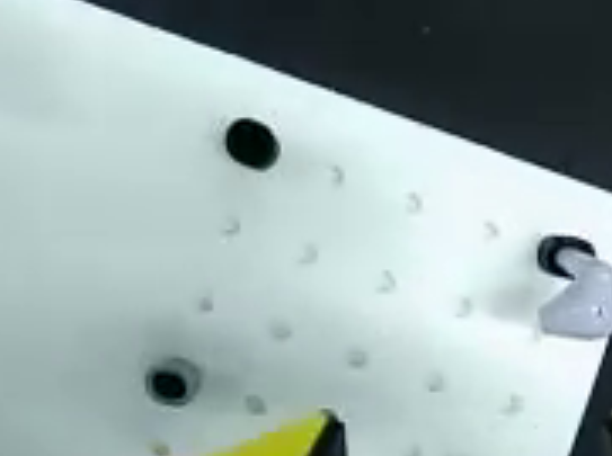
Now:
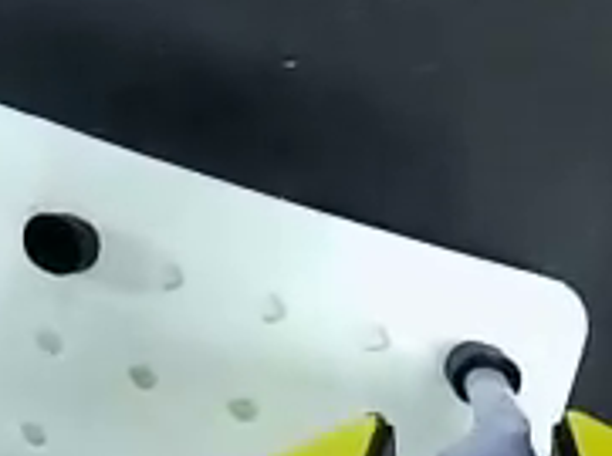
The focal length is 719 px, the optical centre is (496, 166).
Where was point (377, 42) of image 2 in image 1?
[493, 17]
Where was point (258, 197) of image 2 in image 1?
[404, 121]
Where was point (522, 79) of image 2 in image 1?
[597, 51]
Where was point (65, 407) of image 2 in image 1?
[234, 278]
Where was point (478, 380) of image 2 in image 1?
[566, 255]
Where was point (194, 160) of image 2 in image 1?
[354, 94]
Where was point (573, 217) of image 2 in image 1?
out of view
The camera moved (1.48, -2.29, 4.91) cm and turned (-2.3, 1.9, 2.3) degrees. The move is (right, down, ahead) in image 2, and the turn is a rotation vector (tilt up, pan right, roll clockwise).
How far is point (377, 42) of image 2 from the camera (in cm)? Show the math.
Match in image 1: (493, 17)
Lens distortion: small
With the camera's turn undone = (493, 17) rotated by (2.3, -1.9, -2.3) degrees = (462, -13)
Disparity in x = 462 - 377 = 85 px
Pixels from centre = 462 - 496 = -34 px
Depth = (focal length * move right - pixels from centre * move ahead) / disparity = (719 * 1.48 - (-34) * 4.91) / 85 = (1064.12 - (-166.94)) / 85 = 1231.06 / 85 = 14.5 cm
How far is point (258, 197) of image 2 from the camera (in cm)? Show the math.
Match in image 1: (404, 121)
Lens distortion: too large to triangulate
Estimated depth: about 12.6 cm
